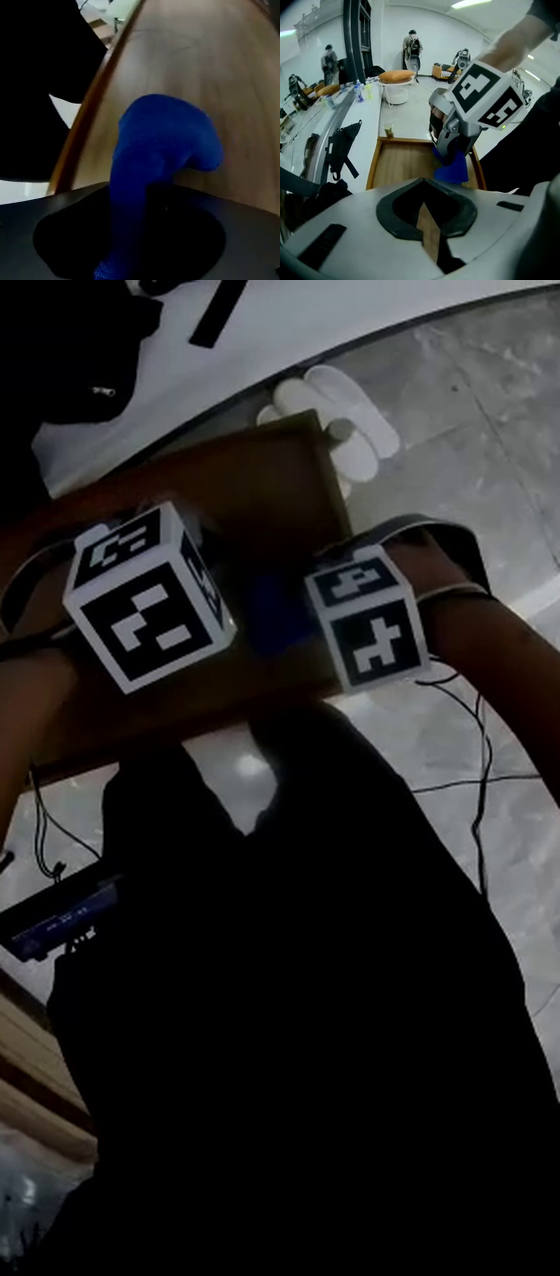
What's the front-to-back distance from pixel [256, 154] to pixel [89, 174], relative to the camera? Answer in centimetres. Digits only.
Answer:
3.6
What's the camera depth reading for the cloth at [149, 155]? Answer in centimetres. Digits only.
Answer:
8.9
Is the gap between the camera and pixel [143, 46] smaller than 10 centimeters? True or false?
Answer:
false
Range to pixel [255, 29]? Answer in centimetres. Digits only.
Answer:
15.9
